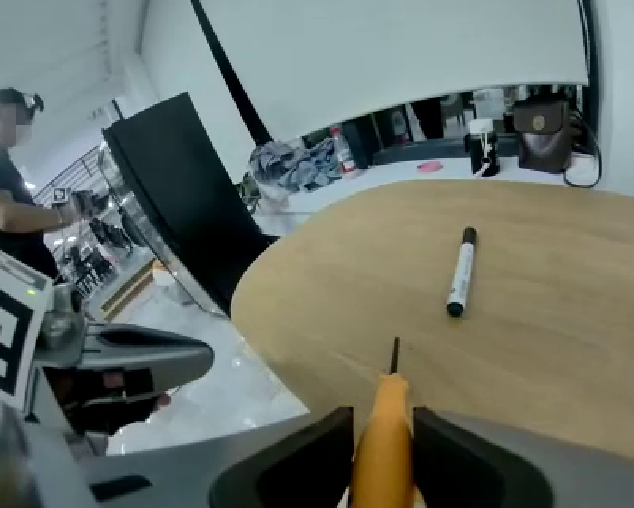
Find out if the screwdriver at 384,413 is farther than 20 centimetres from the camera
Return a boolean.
False

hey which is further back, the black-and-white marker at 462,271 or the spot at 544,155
The spot at 544,155

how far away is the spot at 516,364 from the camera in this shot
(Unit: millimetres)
125 millimetres

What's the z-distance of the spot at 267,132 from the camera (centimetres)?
166.2 centimetres

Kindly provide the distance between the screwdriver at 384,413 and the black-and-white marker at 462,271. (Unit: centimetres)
18.3 centimetres

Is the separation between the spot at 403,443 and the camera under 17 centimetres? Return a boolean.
True

